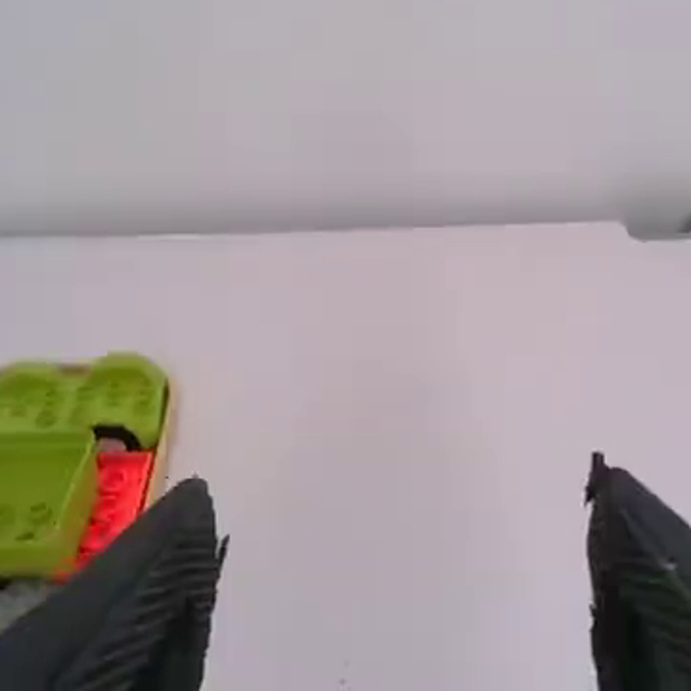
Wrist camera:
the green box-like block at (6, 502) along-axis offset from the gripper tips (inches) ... 7
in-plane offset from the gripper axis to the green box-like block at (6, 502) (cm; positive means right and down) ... (-17, 18)
